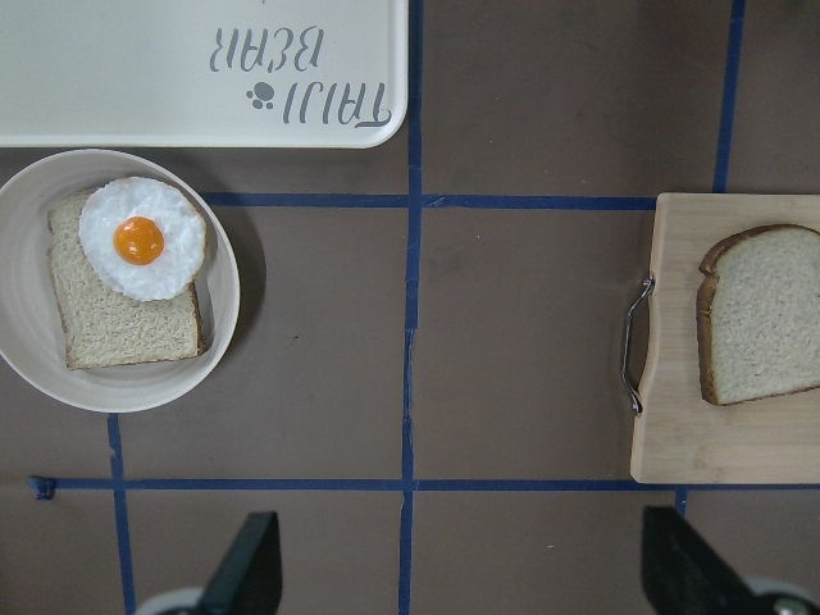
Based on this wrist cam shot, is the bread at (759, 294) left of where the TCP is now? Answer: no
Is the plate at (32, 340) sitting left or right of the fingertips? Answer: left
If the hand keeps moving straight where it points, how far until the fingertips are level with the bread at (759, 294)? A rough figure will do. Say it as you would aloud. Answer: thirty centimetres
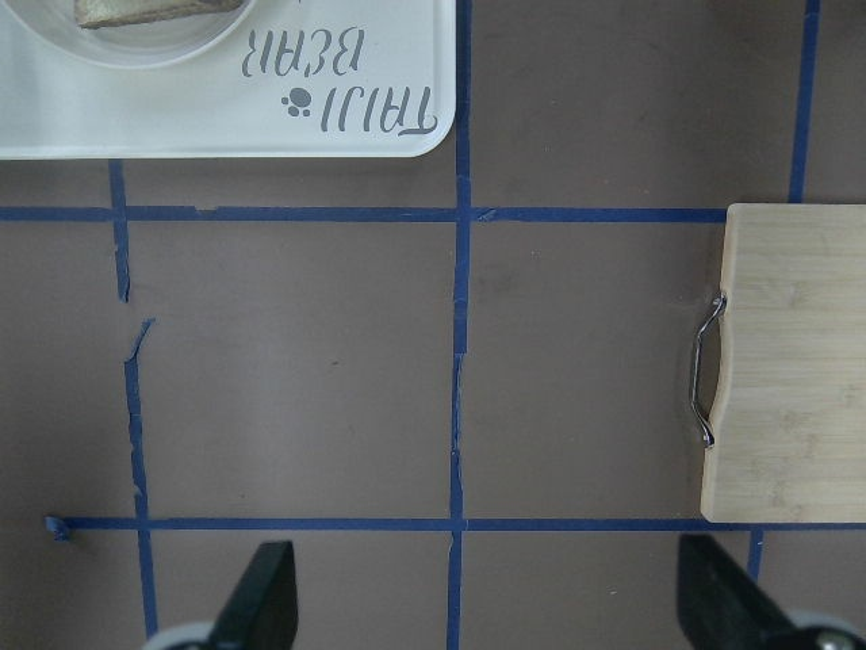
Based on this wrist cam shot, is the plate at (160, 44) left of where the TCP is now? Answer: yes
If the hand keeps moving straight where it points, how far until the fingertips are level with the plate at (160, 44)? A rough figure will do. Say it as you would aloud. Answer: twenty-nine centimetres
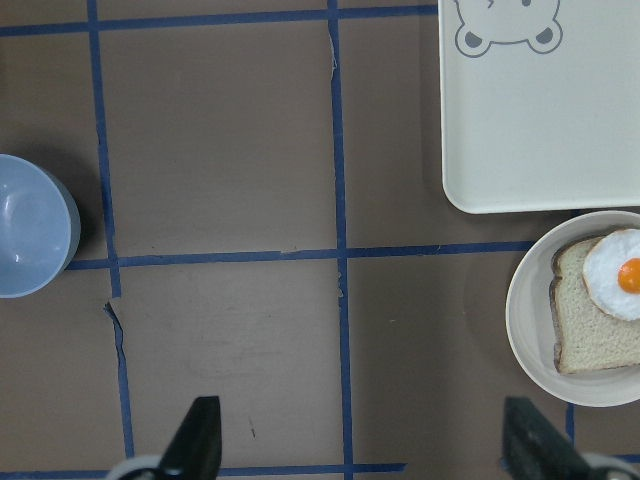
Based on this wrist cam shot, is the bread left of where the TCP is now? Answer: no
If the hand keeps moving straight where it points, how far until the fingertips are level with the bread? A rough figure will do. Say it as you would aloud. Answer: thirty centimetres
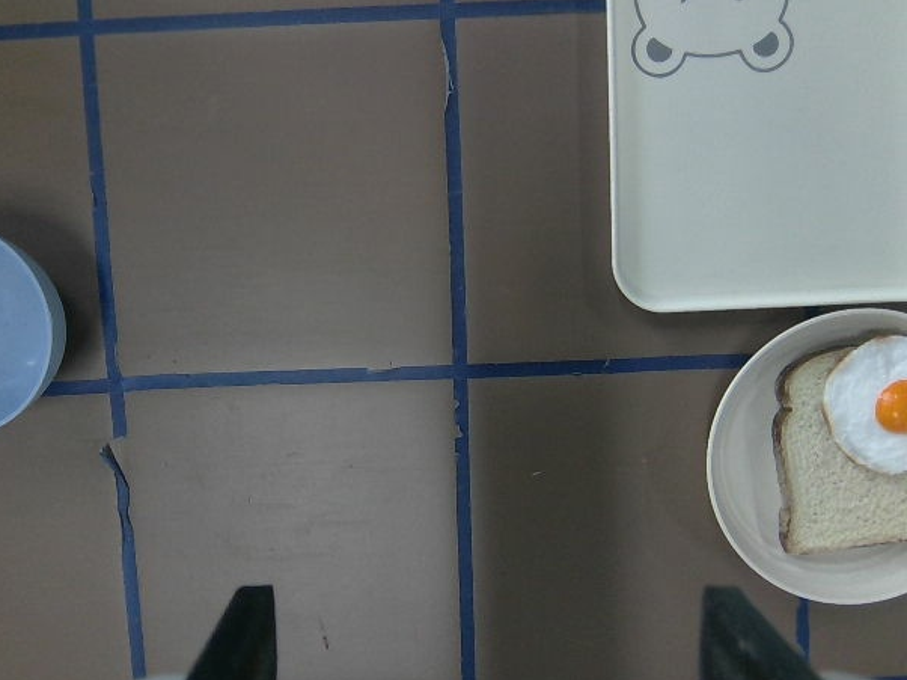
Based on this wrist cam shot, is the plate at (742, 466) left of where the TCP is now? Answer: no
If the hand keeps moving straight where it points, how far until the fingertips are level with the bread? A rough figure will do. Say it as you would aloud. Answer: thirty centimetres
